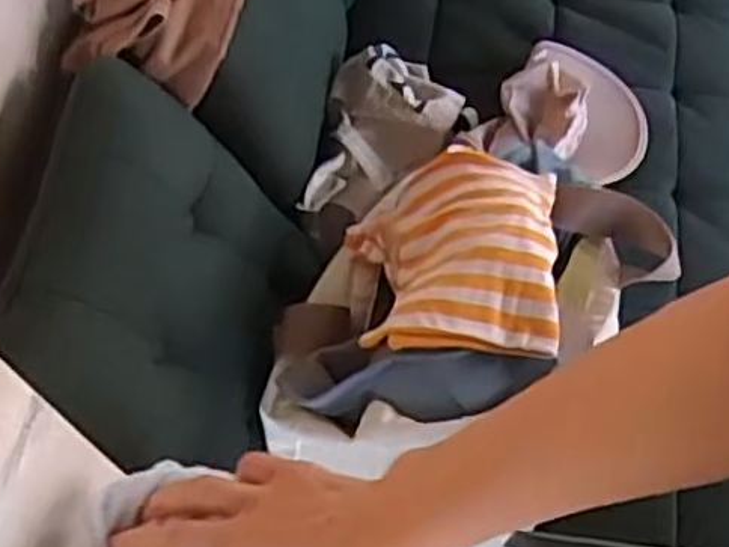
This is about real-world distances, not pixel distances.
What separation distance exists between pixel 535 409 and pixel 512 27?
916mm

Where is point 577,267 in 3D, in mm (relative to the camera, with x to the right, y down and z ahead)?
(227, -6, 951)

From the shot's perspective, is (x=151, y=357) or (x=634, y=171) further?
(x=634, y=171)

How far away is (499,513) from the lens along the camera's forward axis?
0.43 m

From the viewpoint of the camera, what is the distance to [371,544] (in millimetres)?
450

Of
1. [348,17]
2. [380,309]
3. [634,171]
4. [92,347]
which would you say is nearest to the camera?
[92,347]

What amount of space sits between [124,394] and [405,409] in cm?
23.0

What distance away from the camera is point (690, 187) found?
3.531 feet

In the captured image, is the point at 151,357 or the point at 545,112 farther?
the point at 545,112

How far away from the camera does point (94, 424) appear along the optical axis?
742mm

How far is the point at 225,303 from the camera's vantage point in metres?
0.88

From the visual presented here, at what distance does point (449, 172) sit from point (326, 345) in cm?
20.4

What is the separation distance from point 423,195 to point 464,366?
0.20 m

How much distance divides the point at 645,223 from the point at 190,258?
0.45 meters

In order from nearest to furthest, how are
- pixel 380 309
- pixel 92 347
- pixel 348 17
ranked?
1. pixel 92 347
2. pixel 380 309
3. pixel 348 17

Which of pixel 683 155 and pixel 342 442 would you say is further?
pixel 683 155

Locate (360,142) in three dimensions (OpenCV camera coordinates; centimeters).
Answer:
(-0.3, -16.2, 113.1)

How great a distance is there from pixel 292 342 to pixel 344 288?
8.3cm

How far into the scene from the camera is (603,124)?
1107mm

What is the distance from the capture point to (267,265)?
93.8 centimetres

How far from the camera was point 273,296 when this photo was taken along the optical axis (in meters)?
0.93

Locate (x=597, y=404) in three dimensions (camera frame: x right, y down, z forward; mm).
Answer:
(105, 59, 402)

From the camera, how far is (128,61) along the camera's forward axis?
866 mm
